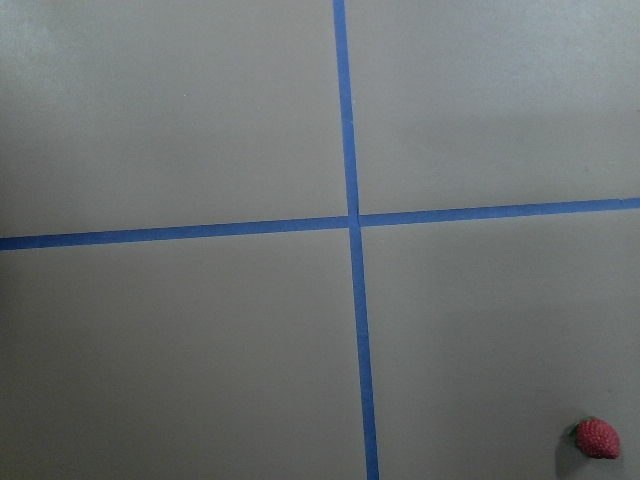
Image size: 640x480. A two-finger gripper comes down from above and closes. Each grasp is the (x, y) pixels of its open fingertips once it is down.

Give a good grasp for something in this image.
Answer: [[578, 474], [602, 397]]

